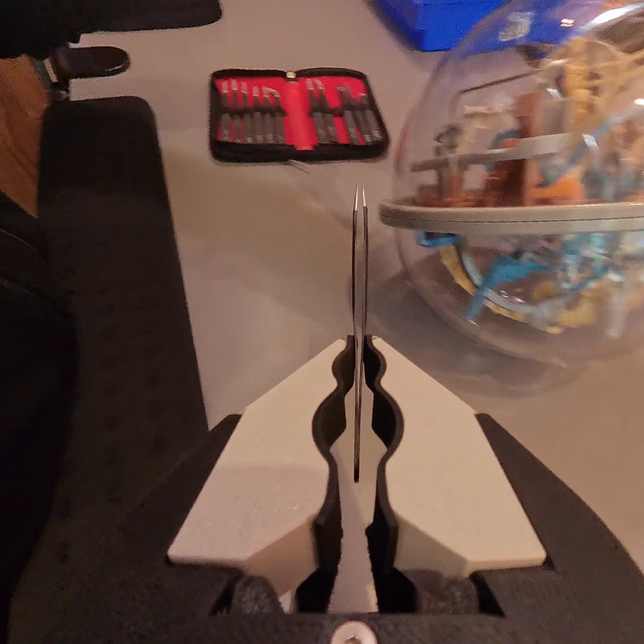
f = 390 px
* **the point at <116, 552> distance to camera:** 62 millimeters.
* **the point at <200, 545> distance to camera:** 63 millimeters.
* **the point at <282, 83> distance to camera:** 513 millimeters.
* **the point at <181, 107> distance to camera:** 489 millimeters.
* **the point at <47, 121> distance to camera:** 427 millimeters.
